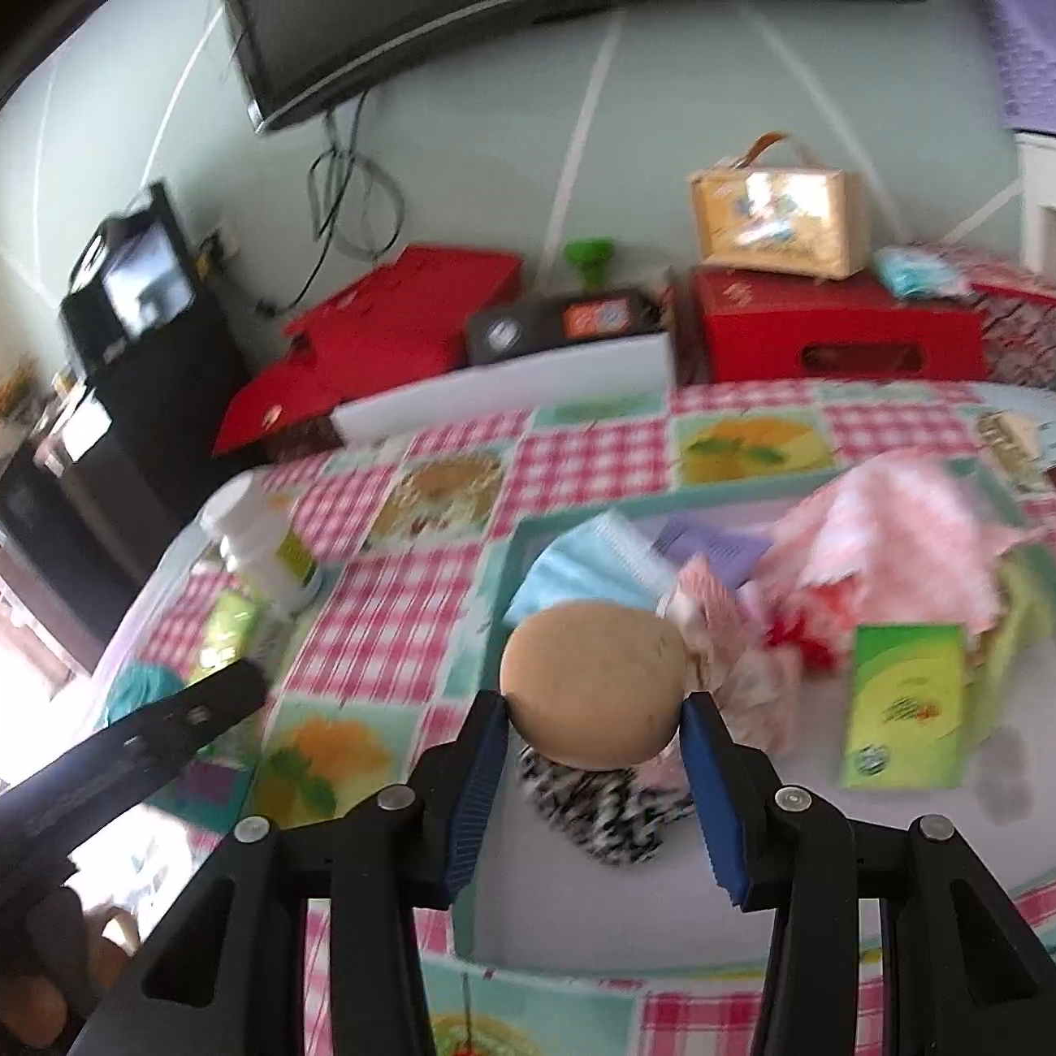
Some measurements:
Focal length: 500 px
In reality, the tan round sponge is 5 centimeters wide.
